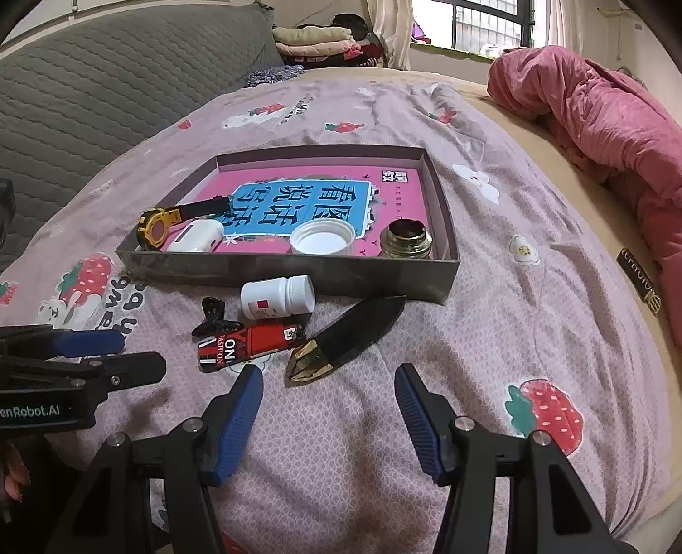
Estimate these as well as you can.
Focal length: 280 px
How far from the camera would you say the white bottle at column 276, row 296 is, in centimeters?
around 17.5 centimetres
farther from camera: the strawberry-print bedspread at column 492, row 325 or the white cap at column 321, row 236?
the white cap
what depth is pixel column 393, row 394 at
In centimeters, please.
around 15.2 centimetres
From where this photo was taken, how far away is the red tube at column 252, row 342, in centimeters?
around 17.8 centimetres
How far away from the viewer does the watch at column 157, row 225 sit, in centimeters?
around 23.8 centimetres
